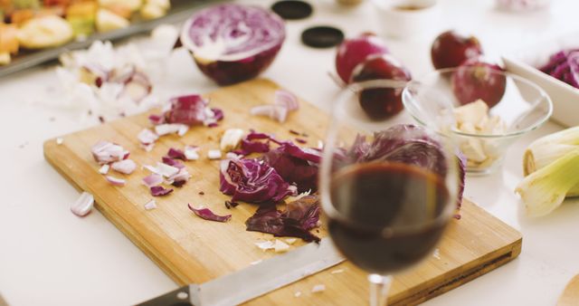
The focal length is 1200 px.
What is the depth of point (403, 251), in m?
0.854
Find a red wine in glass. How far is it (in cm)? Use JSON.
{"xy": [386, 214], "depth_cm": 86.1}
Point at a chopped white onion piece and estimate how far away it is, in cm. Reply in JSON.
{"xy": [270, 111], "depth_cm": 122.8}
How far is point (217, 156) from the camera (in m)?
1.154
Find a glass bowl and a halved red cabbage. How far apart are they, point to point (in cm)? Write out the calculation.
Glass bowl: at (479, 130), depth ~ 115.0 cm
Halved red cabbage: at (408, 151), depth ~ 96.9 cm
Gap in the image plane ~ 8.9 cm
Depth gap = 115.0 - 96.9 = 18.1 cm
Distance = sqrt(gap in the image plane**2 + depth gap**2) = sqrt(8.9**2 + 18.1**2) = 20.2 cm
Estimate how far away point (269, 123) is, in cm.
121.9
